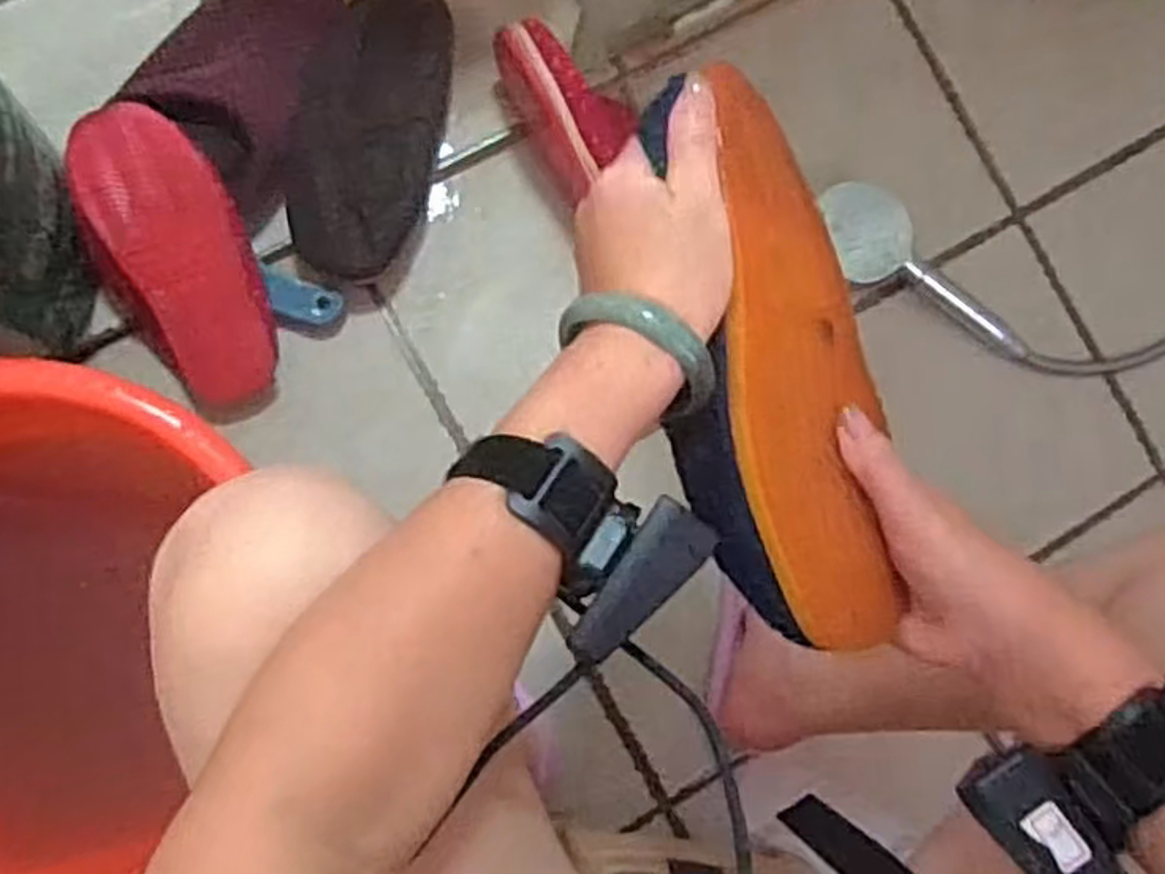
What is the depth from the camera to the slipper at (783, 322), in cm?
45.5
